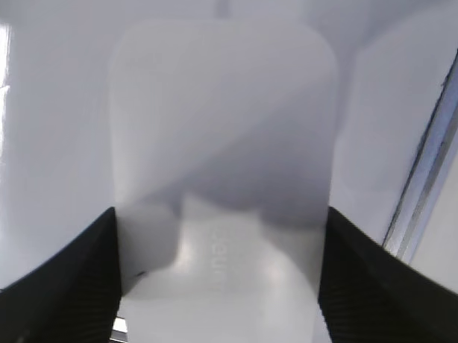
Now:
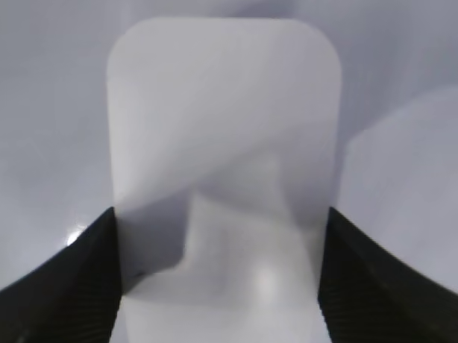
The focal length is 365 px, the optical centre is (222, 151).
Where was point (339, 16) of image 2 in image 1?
out of view
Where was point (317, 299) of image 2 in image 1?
on the gripper
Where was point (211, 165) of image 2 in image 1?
out of view
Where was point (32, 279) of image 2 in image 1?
on the gripper
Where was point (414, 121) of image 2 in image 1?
out of view
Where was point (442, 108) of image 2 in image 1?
out of view
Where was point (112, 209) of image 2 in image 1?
on the gripper
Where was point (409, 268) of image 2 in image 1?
on the gripper
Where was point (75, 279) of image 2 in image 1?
on the gripper
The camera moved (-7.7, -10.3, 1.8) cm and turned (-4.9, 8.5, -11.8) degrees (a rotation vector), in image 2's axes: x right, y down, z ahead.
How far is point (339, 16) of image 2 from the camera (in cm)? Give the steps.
Same point in image 1: out of view, so can't triangulate
Depth by eye ≈ 15.7 cm
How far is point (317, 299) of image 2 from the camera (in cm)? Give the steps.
Same point in image 1: it moves with the camera, so can't triangulate
Depth by eye ≈ 11.2 cm
